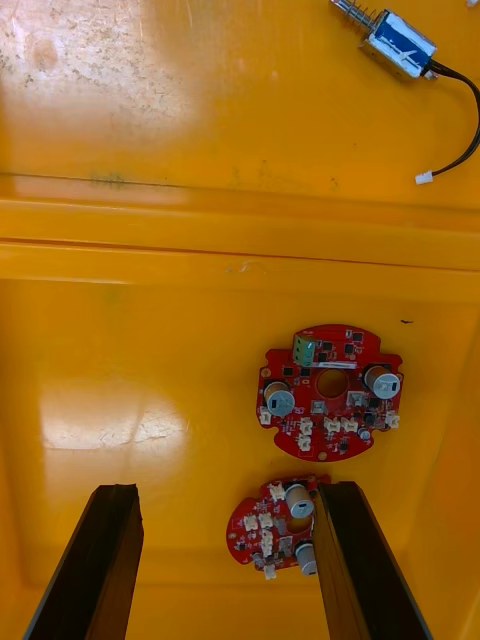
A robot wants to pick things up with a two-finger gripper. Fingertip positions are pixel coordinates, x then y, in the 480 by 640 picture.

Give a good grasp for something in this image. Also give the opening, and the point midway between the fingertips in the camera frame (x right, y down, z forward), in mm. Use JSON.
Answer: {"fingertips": [[256, 446], [282, 325]], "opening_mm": 88, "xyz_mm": [24, 50, 245]}

